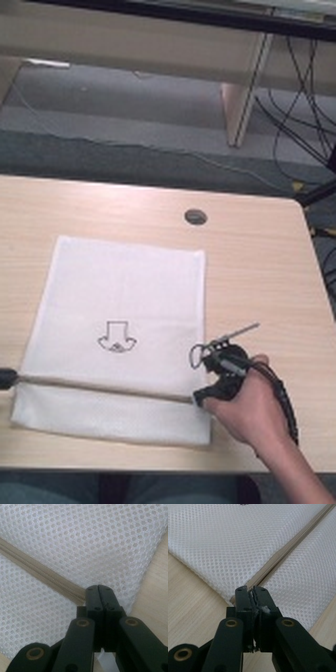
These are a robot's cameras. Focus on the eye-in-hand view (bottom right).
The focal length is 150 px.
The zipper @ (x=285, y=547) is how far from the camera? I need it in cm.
The depth of the zipper @ (x=285, y=547) is 18.7 cm.

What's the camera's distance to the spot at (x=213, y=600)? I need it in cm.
The distance from the camera to the spot at (x=213, y=600) is 14.2 cm.

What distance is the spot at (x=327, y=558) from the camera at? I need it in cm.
The z-distance from the camera to the spot at (x=327, y=558) is 19.3 cm.

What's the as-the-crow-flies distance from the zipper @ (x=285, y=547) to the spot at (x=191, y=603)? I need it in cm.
Between the zipper @ (x=285, y=547) and the spot at (x=191, y=603), the distance is 12.5 cm.

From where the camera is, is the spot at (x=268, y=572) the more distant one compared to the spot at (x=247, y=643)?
Yes

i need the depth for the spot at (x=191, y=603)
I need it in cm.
From the viewpoint of this photo, the spot at (x=191, y=603) is 13.5 cm away.

